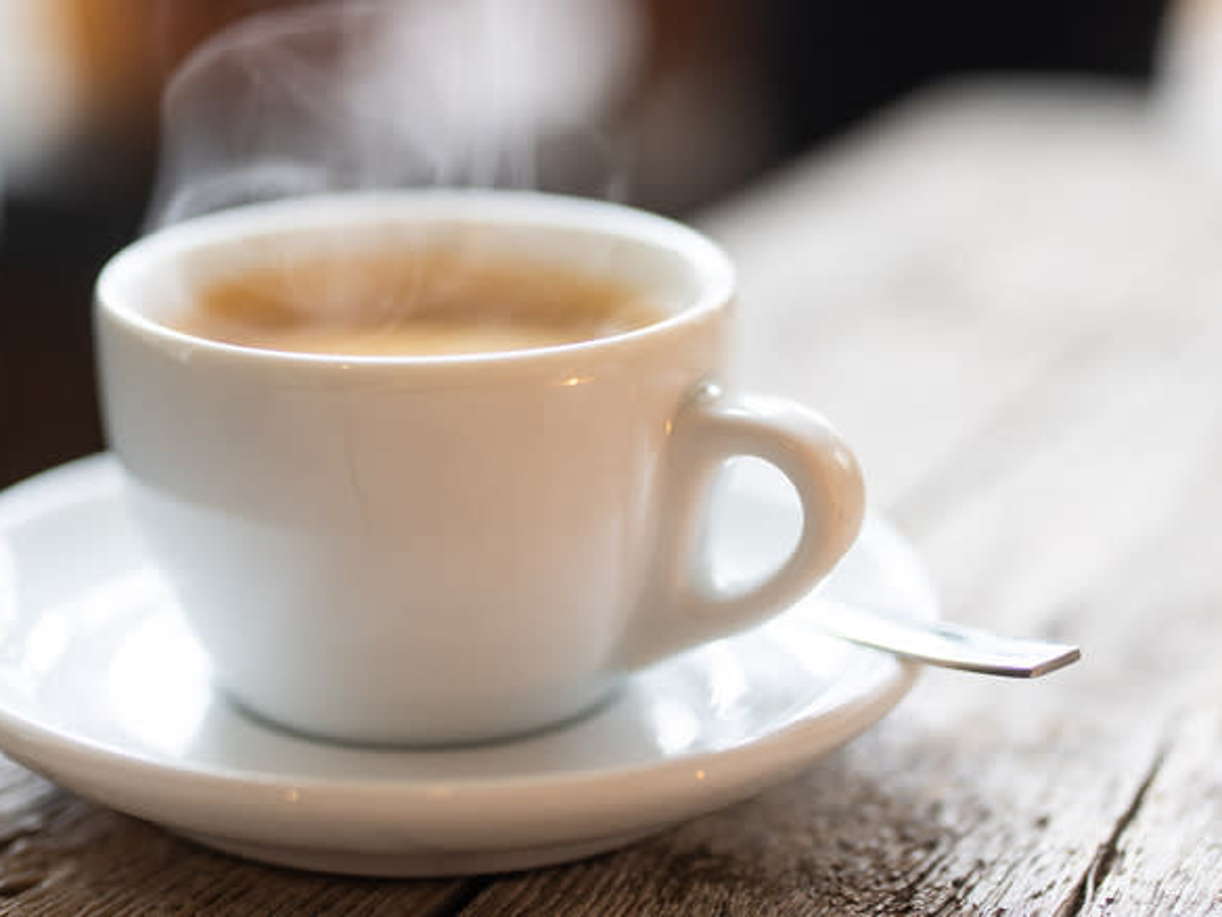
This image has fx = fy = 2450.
The straight-line distance between the white coffee cup seen at [446, 474] and the spot at pixel [645, 618] is four centimetres.
The straight-line distance between the metal spoon seen at [938, 641] and the spot at pixel [557, 591] is six centimetres.
The straight-line distance between the spot at pixel [1082, 478] and the spot at pixel [1128, 706] is ten centimetres.
In camera coordinates, the white coffee cup has a depth of thirty-three centimetres.
